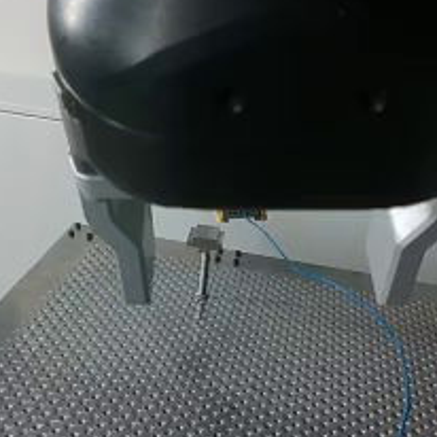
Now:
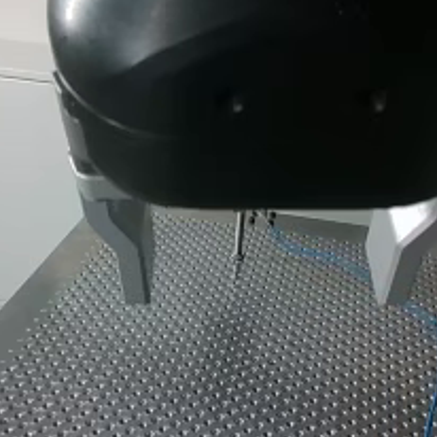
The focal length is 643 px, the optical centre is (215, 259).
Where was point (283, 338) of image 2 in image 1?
[245, 381]
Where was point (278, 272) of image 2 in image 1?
[242, 312]
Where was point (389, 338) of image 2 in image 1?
[350, 382]
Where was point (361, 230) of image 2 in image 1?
[325, 271]
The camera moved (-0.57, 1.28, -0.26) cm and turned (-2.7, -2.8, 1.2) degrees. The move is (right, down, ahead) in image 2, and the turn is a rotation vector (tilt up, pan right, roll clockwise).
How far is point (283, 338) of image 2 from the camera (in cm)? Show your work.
Same point in image 1: (245, 381)
Lens distortion: small
Corrected for the turn = (245, 381) rotated by (2.7, 2.8, -1.2) degrees = (278, 349)
Parallax in y = 349 - 338 = 11 px
Pixels from centre = 349 - 259 = 90 px
Depth = (focal length * move down - pixels from centre * move ahead) / parallax = (643 * 1.28 - 90 * (-0.26)) / 11 = (823.04 - (-23.4)) / 11 = 846.44 / 11 = 76.9 cm
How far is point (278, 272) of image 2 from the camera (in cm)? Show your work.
Same point in image 1: (242, 312)
Lens distortion: small
Corrected for the turn = (242, 312) rotated by (2.7, 2.8, -1.2) degrees = (274, 281)
Parallax in y = 281 - 272 = 9 px, too small to triangulate
Estimated depth: about 88.9 cm
